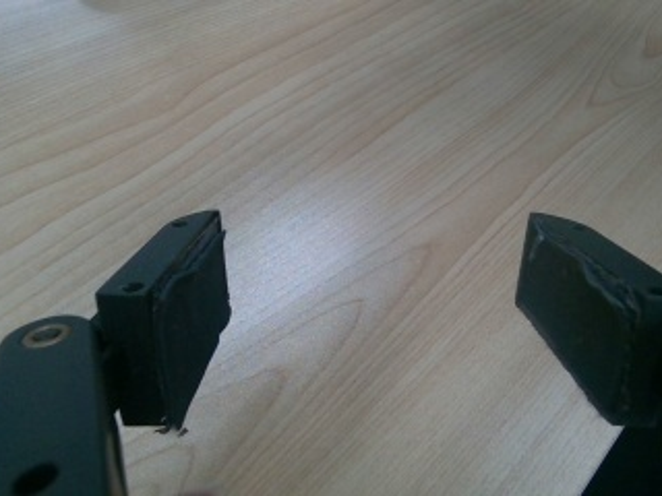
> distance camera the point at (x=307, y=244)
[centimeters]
18.2cm
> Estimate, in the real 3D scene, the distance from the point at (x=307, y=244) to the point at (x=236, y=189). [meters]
0.039m
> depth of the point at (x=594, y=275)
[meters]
0.081m
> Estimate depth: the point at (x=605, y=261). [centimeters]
8.2cm
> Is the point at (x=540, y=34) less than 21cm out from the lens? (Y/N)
N
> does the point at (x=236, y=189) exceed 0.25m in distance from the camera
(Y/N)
N
